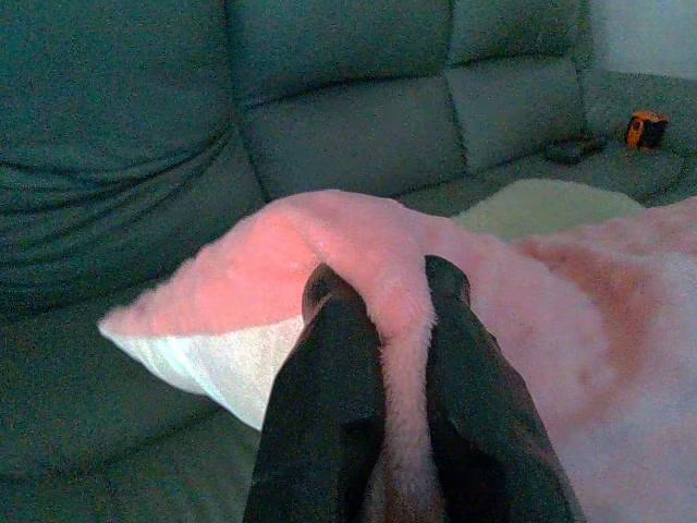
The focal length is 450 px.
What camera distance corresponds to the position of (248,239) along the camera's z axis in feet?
0.441

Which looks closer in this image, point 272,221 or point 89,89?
point 272,221

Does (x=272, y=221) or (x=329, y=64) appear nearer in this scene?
(x=272, y=221)

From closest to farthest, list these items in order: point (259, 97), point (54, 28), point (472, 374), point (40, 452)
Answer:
point (472, 374)
point (40, 452)
point (54, 28)
point (259, 97)

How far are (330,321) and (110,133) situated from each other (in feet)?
2.109

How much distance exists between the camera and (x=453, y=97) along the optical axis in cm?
101.3

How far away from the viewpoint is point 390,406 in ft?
0.202

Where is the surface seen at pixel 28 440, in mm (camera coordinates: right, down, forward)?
(-311, 174, 428)

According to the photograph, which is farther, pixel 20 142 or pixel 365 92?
pixel 365 92

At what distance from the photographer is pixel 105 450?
1.393 ft

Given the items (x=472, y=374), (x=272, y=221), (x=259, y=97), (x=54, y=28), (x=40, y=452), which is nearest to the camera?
(x=472, y=374)

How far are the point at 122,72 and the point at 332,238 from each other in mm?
628

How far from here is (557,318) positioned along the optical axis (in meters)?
0.119

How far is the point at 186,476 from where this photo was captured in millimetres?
398

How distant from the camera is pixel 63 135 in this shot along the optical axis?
56.2 cm

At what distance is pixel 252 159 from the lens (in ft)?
2.637

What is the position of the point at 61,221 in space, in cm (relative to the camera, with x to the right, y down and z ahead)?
(-37.9, -5.2, 57.8)

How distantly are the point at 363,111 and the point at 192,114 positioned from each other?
0.347m

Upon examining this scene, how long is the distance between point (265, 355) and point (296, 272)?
30 millimetres

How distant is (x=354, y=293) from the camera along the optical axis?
0.076m

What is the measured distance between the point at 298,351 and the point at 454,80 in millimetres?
1070

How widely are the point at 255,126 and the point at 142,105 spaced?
218mm

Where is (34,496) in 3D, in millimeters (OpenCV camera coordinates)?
(-274, 203, 384)
